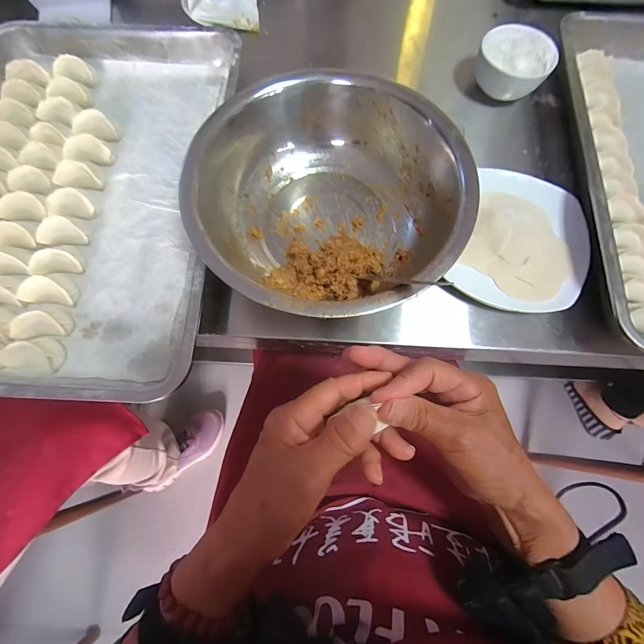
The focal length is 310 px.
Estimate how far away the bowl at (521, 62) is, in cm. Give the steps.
Edges: (475, 61), (558, 61)
Real size ≈ 11.5 cm
Apparent size = 558 - 475 = 83 px
Depth = focal length · real size / apparent size = 310 · 11.5 / 83 = 43.0 cm
